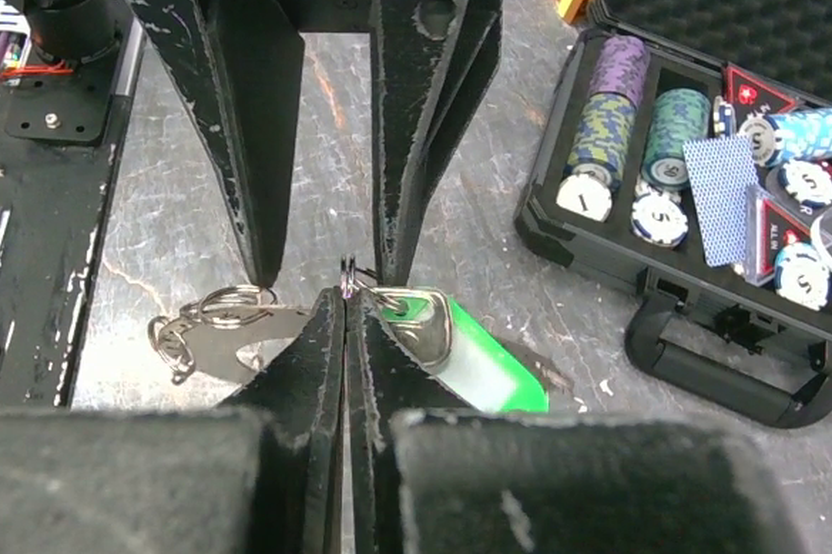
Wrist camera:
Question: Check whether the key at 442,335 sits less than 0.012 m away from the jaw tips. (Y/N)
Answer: N

